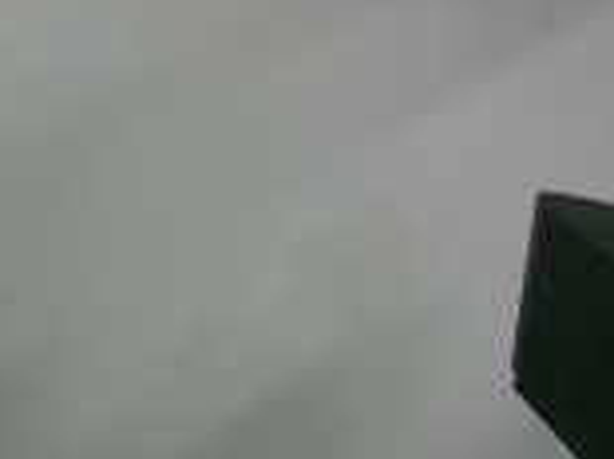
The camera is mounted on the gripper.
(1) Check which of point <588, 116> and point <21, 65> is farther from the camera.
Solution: Between point <588, 116> and point <21, 65>, the more distant from the lens is point <588, 116>.
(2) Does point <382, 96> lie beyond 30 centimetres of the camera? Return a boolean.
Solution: False
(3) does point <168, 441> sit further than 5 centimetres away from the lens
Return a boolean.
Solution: True
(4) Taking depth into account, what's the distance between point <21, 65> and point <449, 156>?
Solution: Measured in 3D, the distance from point <21, 65> to point <449, 156> is 7.8 centimetres.
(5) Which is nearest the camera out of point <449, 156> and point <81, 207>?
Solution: In the depth comparison of point <449, 156> and point <81, 207>, the closer one is point <81, 207>.
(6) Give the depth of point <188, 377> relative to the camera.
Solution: The depth of point <188, 377> is 12.5 centimetres.
